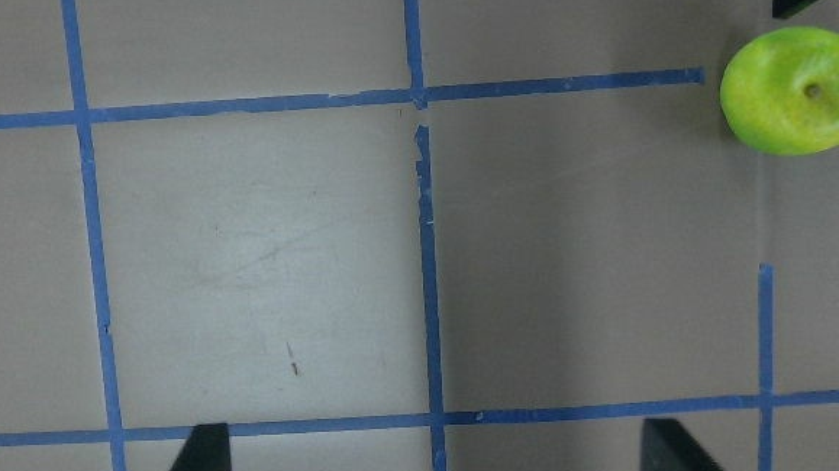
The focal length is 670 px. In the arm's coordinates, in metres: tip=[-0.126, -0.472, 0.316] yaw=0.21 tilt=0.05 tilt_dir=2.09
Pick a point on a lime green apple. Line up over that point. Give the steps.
Lime green apple: at (778, 89)
Going straight down, the gripper lands at: (406, 243)
Offset right in the image: about 0.222 m
Offset up in the image: about 0.099 m
Image right, in the arm's axes = (cos(yaw), sin(yaw)) = (cos(0.21), sin(0.21)) = (0.978, 0.208)
Image up, in the arm's axes = (-sin(yaw), cos(yaw)) = (-0.208, 0.978)
Move = offset right * image right + offset up * image up = 0.222 * (0.978, 0.208) + 0.099 * (-0.208, 0.978) = (0.197, 0.143) m
Target = tip + move = (-0.126, -0.472) + (0.197, 0.143) = (0.071, -0.329) m
Distance to move = sqrt(0.197^2 + 0.143^2) = 0.243 m
Lined up before moving (within 0.02 m)? 0.243 >= 0.02, so no
